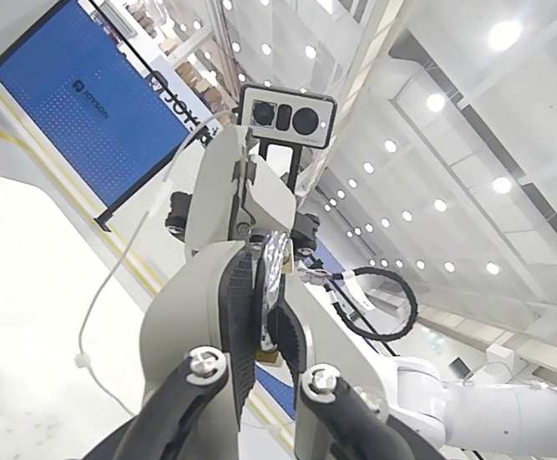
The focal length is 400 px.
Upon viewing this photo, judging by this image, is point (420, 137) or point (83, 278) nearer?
point (83, 278)

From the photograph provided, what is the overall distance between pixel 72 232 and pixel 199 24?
23.471ft

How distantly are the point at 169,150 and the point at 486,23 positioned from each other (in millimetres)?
3024

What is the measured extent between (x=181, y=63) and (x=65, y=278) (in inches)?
277.26

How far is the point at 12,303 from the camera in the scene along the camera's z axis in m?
0.43

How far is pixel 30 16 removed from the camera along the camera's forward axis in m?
3.17

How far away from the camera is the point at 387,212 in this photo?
23.788 ft

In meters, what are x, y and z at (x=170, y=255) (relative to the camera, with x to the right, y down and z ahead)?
(-0.902, 0.212, 3.334)

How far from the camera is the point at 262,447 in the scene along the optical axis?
2.76 metres

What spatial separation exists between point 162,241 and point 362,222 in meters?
4.60

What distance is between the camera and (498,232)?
5.51 m

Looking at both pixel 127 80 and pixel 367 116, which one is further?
pixel 367 116

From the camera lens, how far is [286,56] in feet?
21.73

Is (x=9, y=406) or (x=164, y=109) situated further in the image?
(x=164, y=109)

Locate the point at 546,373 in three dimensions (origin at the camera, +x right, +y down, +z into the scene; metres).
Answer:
(3.978, 2.094, 5.614)

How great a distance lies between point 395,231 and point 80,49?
18.465 ft

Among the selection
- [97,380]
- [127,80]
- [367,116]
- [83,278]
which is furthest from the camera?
[367,116]

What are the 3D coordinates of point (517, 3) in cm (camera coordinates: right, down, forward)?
(194.4, -183.8, 340.4)

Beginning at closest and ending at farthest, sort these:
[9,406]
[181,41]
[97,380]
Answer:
[9,406], [97,380], [181,41]

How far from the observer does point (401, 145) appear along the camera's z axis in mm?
6017

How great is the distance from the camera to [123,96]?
332.3cm

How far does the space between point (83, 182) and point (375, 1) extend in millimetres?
3334

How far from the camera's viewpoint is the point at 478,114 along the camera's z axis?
447.9 centimetres
